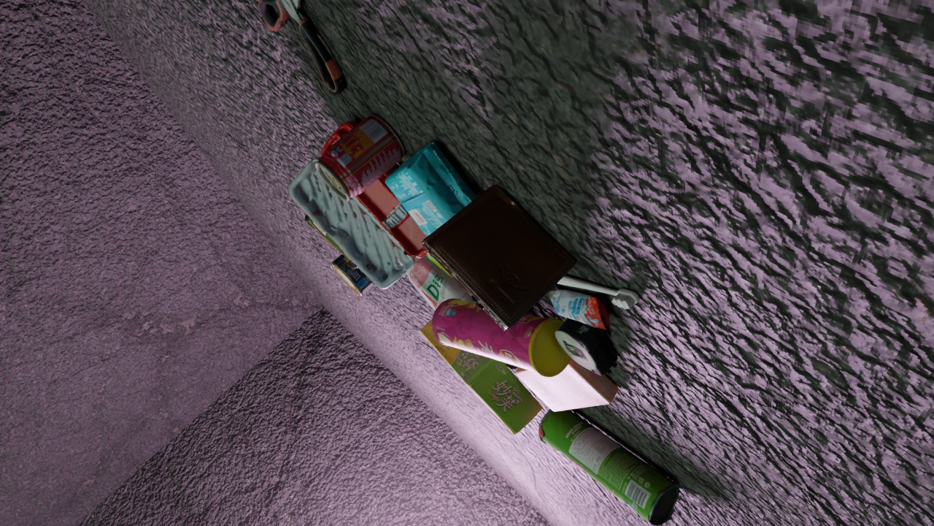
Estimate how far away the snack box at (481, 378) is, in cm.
116.5
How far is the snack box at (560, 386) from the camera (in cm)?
90.9
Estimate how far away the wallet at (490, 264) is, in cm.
67.1
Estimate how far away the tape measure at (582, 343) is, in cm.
77.3
